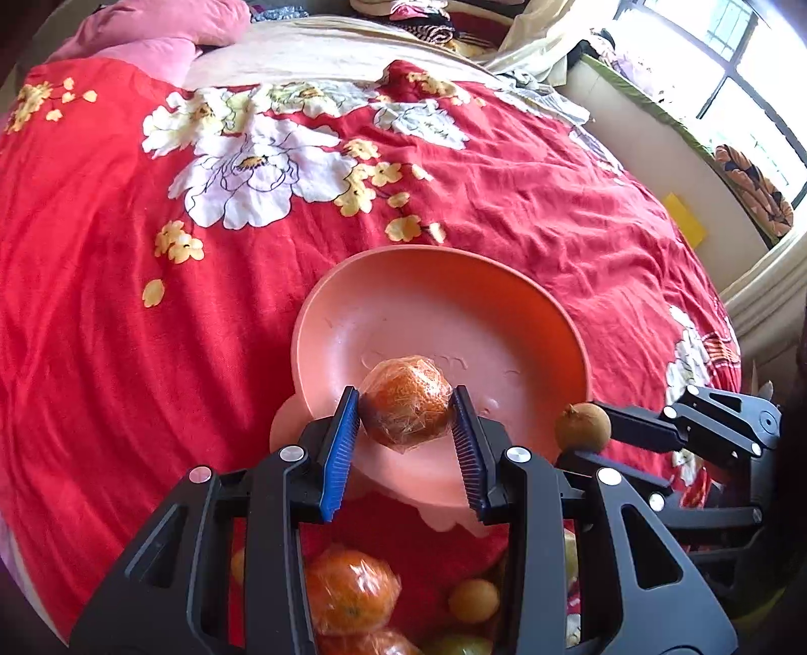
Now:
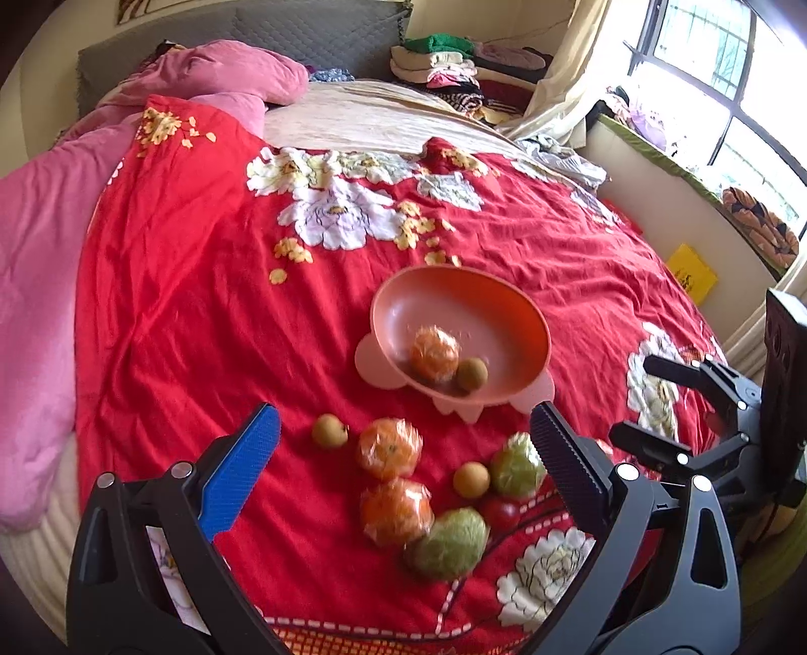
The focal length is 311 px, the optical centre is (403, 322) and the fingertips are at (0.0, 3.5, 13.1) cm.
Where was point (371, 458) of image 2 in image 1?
[325, 630]
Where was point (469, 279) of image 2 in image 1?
[460, 265]
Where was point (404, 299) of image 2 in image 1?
[355, 308]
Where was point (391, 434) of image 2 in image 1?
[348, 592]
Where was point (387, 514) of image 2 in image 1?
out of view
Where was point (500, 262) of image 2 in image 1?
[503, 229]
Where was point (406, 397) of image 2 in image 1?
[369, 505]
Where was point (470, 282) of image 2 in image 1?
[462, 270]
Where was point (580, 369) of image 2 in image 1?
[618, 399]
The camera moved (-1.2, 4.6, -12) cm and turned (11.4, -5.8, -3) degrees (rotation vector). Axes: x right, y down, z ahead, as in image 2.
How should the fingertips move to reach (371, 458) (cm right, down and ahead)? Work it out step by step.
In image 1: (325, 630)
Lens distortion: too large to triangulate
Depth ~ 17.0 cm
Right of the camera ~ -1.8 cm
Down from the camera ~ 8.0 cm
Offset = (right, down, depth) - fingertips = (-1.8, 8.0, 17.0) - (0.0, 3.5, 13.1) = (-1.8, 4.5, 3.9) cm
Is that point where the fingertips would close? no
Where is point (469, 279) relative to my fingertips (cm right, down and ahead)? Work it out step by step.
In image 1: (460, 265)
Lens distortion: small
With the camera's turn undone = (460, 265) rotated by (-11.4, 5.8, 3) degrees = (494, 331)
Shift in y = 331 - 279 = 52 px
Pixels from centre = 331 - 322 = 9 px
Depth = (focal length * move down - pixels from centre * move ahead) / shift = (311 * 4.6 - 9 * (-12)) / 52 = (1430.6 - (-108)) / 52 = 1538.6 / 52 = 29.6 cm
Right of the camera ~ 6.5 cm
Down from the camera ~ -4.2 cm
Offset = (right, down, depth) - fingertips = (6.5, -4.2, 29.6) - (0.0, 3.5, 13.1) = (6.5, -7.7, 16.5) cm
Is that point where the fingertips would close? no
